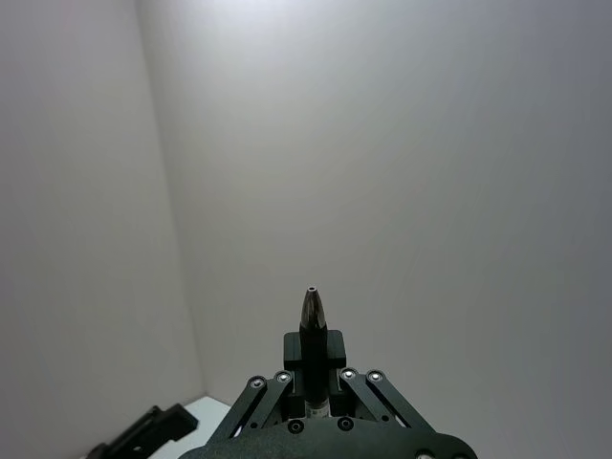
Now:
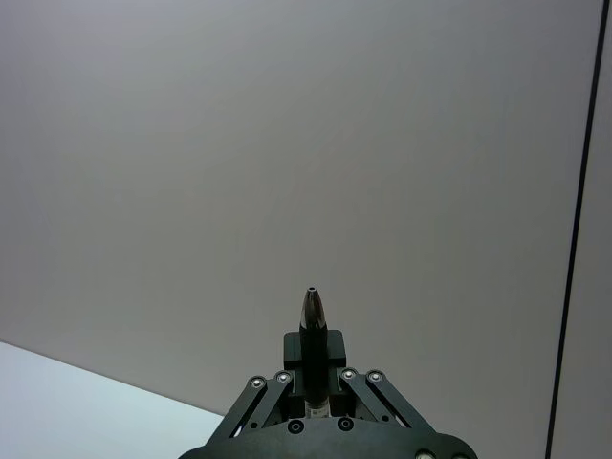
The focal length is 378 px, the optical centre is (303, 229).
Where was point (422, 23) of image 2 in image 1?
[538, 115]
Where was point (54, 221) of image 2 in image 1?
[240, 309]
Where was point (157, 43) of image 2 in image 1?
[301, 165]
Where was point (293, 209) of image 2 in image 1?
[439, 294]
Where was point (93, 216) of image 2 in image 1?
[268, 305]
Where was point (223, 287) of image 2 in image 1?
[384, 365]
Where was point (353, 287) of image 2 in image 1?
[513, 368]
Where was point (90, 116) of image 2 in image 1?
[257, 226]
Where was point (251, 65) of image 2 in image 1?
[380, 172]
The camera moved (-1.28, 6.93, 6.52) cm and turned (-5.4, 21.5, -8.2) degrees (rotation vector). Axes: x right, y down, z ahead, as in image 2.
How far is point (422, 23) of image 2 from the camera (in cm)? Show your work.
In image 1: (538, 115)
Lens distortion: small
Without the rotation = (538, 115) rotated by (5.4, -21.5, 8.2) degrees = (390, 116)
Parallax in y = 116 - 23 = 93 px
Pixels from centre = 116 - 229 = -113 px
Depth = (focal length × move down - pixels from centre × move ahead) / parallax = (378 × 6.93 - (-113) × 6.52) / 93 = (2619.54 - (-736.76)) / 93 = 3356.3 / 93 = 36.1 cm
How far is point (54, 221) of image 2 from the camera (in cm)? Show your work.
In image 1: (240, 309)
Lens distortion: small
Without the rotation = (240, 309) rotated by (5.4, -21.5, 8.2) degrees = (69, 259)
Parallax in y = 259 - 221 = 38 px
Pixels from centre = 259 - 229 = 30 px
Depth = (focal length × move down - pixels from centre × move ahead) / parallax = (378 × 6.93 - 30 × 6.52) / 38 = (2619.54 - 195.6) / 38 = 2423.94 / 38 = 63.8 cm
